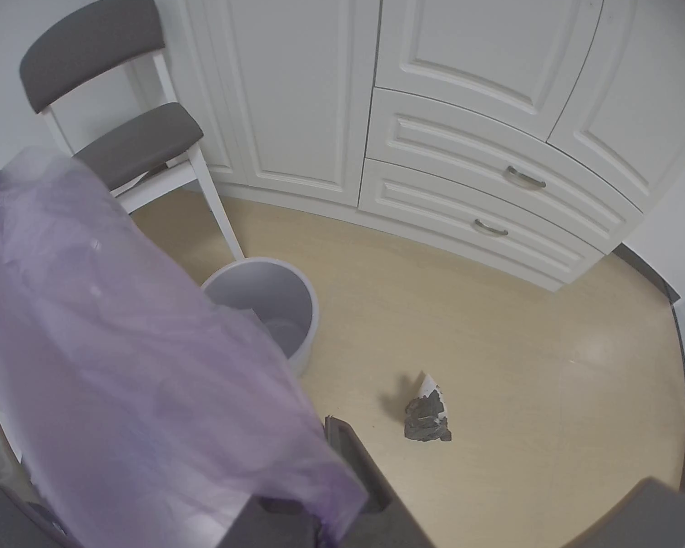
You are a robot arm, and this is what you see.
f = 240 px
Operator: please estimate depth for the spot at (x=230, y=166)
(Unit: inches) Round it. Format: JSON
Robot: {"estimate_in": 29}
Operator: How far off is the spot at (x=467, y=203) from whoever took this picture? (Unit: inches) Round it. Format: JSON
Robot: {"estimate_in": 24}
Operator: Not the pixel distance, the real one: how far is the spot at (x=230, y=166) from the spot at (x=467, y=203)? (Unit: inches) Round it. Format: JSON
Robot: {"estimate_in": 30}
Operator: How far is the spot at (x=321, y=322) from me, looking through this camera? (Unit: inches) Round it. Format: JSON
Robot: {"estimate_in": 24}
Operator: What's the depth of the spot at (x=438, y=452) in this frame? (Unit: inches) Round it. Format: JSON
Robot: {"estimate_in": 17}
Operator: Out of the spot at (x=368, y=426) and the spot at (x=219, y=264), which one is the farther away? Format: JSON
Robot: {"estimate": "spot at (x=219, y=264)"}
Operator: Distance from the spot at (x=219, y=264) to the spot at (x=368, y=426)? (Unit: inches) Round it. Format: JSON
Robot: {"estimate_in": 25}
